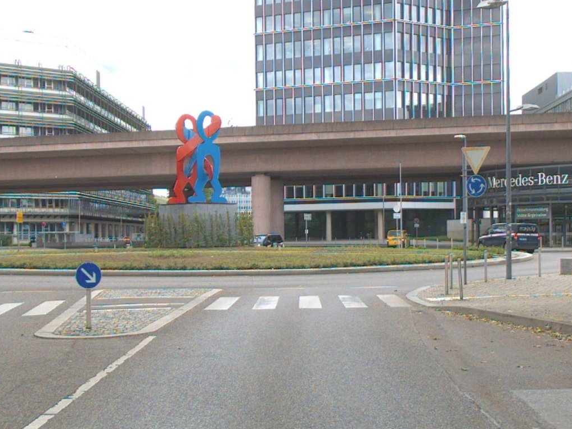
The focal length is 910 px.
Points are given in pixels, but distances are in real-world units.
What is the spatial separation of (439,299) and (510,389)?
1198cm

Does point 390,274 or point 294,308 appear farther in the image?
point 390,274

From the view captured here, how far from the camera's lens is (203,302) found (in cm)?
2091

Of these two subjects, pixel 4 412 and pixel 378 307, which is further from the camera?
pixel 378 307

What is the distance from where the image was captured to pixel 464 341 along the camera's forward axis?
13.2 m

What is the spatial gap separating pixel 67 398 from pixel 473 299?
44.1ft

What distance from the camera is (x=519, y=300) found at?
63.2 ft

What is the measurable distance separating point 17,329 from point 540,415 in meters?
10.3

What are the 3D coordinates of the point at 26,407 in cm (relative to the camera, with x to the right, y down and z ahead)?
(-231, 163, 804)

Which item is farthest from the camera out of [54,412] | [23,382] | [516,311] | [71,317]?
[71,317]

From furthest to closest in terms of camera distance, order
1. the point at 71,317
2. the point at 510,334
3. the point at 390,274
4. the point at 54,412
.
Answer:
the point at 390,274
the point at 71,317
the point at 510,334
the point at 54,412

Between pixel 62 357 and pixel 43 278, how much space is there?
22.2 meters

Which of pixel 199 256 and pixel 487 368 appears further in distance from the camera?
pixel 199 256

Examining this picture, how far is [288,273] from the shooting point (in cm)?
3418

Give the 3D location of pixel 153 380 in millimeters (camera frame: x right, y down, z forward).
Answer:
(-1393, 1677, 9555)

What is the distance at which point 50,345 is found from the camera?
13.0 m

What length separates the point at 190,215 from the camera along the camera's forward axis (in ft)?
164

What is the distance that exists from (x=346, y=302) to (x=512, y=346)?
8.86 metres

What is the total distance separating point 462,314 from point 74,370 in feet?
29.7

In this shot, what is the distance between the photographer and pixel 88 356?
458 inches

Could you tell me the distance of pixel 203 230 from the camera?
49569 millimetres

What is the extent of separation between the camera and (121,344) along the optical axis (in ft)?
42.3

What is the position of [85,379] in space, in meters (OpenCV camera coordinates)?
(-2.14, 1.69, 9.68)
